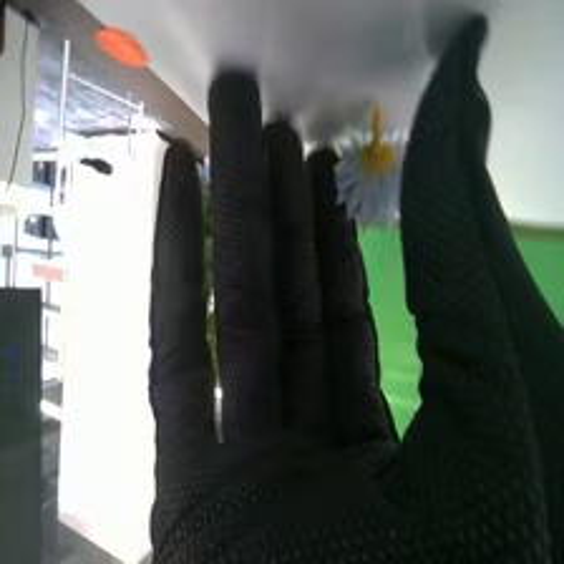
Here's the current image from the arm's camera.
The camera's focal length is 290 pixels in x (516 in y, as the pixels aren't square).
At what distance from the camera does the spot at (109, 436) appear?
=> 2.66 m
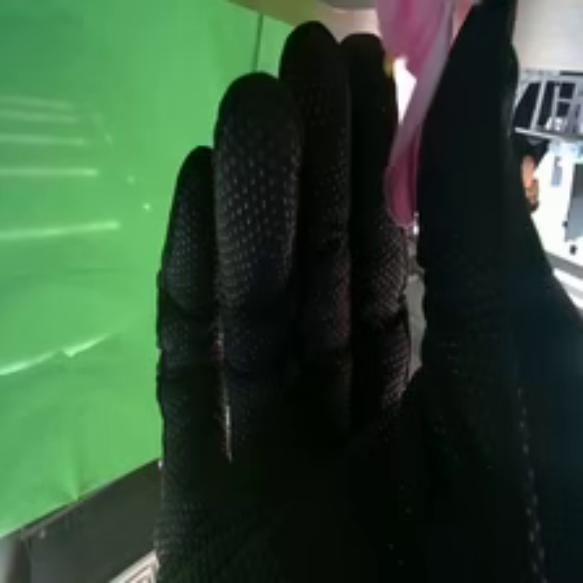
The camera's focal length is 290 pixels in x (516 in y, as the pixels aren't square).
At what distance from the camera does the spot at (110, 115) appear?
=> 0.90 m
